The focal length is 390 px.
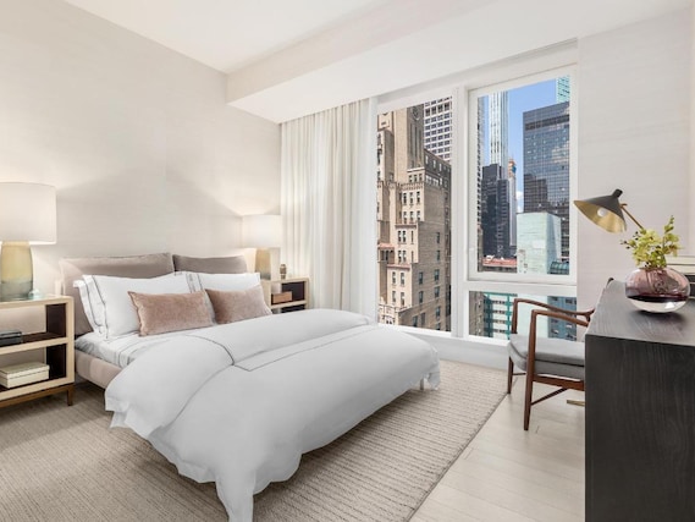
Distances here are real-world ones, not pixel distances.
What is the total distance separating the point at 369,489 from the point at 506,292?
2.36 metres

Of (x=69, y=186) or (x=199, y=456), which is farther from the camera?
(x=69, y=186)

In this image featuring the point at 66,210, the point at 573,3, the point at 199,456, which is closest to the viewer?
the point at 199,456

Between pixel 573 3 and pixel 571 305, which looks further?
pixel 571 305

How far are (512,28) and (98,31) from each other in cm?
321

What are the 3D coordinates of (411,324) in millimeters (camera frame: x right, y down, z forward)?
(694, 695, 4229)

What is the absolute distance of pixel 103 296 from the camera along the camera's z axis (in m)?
2.66

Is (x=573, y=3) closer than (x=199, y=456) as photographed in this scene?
No

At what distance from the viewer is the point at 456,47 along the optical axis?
2.97 m

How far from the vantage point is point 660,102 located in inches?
103

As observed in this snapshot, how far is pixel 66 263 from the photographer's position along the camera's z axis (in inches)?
110

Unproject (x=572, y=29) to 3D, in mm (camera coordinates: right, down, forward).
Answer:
(1598, -1643, 2768)

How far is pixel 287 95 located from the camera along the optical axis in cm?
388

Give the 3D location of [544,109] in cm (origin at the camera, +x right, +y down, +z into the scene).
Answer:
(170, -131, 336)

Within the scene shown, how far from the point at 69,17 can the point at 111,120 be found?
76 cm

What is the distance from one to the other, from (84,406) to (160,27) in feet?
9.96

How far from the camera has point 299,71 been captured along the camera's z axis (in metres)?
3.46

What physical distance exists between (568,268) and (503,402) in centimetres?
133

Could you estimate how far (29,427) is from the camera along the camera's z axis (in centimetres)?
225

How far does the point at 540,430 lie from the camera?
2239 millimetres

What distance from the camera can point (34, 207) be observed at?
244cm

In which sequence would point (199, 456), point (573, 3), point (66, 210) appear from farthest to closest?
point (66, 210), point (573, 3), point (199, 456)

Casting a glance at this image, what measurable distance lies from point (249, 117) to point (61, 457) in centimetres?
360
